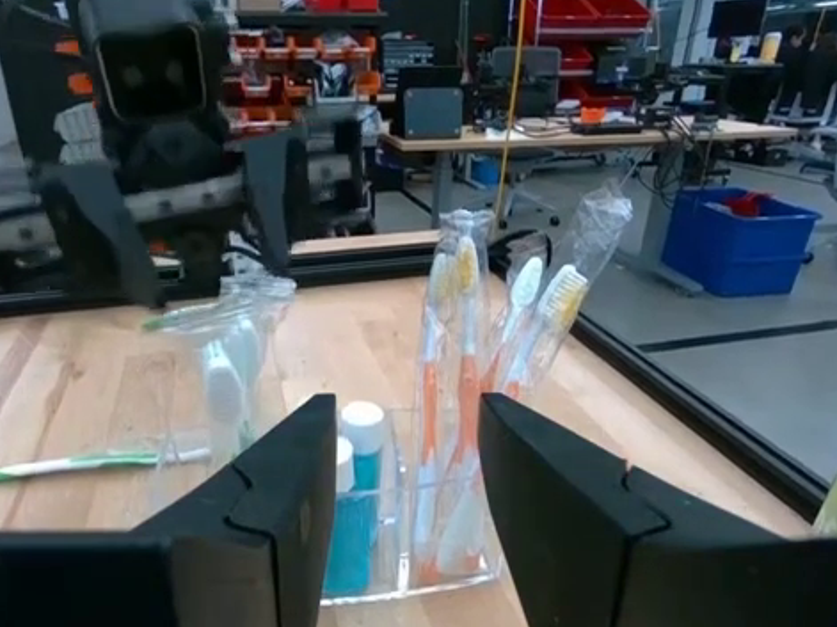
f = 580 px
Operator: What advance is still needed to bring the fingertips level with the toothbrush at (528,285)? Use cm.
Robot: 21.8 centimeters
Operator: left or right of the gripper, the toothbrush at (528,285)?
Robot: right
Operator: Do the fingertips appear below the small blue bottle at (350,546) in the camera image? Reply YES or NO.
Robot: NO
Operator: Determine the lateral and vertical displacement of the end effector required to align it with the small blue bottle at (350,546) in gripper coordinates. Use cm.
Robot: left: 1.2 centimeters and down: 15.8 centimeters
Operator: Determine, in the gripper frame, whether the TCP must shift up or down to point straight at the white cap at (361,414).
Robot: down
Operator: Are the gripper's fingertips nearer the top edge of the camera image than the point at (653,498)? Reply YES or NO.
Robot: YES
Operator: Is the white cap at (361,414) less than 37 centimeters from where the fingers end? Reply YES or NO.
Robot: YES
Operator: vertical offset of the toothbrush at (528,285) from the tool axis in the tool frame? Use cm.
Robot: down: 4.3 centimeters
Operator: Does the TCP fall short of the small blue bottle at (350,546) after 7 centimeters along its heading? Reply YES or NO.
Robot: YES
